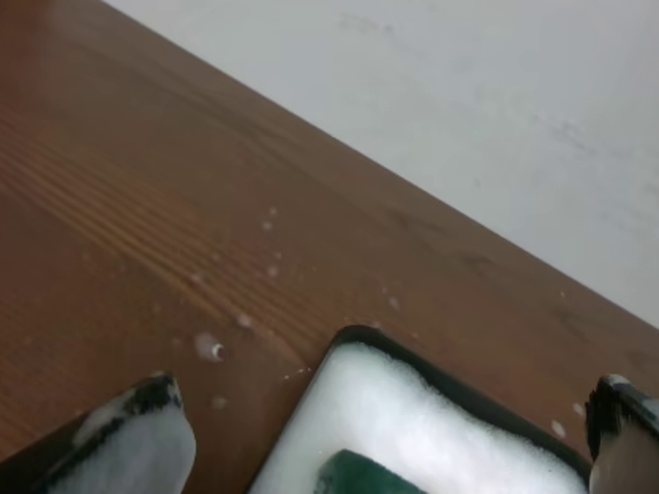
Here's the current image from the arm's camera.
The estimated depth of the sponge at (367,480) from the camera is 9.4 inches.
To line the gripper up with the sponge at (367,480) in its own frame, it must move 5.6 inches down.
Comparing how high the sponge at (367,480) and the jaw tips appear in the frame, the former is lower.
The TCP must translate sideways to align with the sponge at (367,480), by 0.3 inches to the left.
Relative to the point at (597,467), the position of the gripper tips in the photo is higher.
